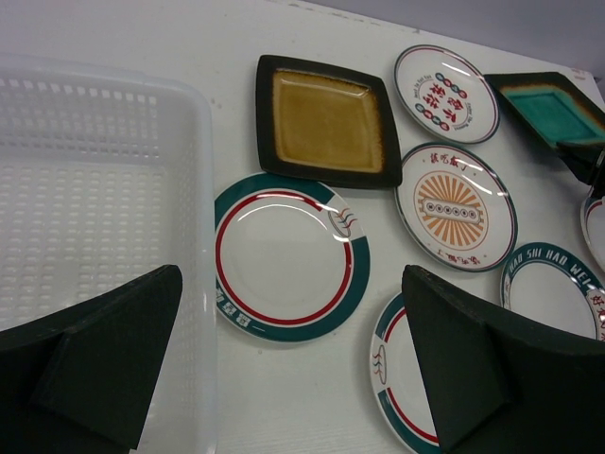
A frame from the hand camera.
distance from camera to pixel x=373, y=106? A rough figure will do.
Pixel x=373, y=106 sits about 53 cm away.
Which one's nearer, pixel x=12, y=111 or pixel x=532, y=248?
Going with pixel x=12, y=111.
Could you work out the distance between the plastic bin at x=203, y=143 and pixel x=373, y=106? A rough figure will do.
They're about 29 cm apart.
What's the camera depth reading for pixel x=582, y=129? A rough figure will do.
66 cm, roughly.
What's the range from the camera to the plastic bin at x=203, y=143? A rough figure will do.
The depth is 33 cm.
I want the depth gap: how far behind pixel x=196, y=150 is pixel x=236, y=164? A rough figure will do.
The gap is 12 cm.
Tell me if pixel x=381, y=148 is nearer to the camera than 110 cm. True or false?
true
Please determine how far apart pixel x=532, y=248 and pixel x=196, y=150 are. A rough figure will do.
Best guess: 48 cm.
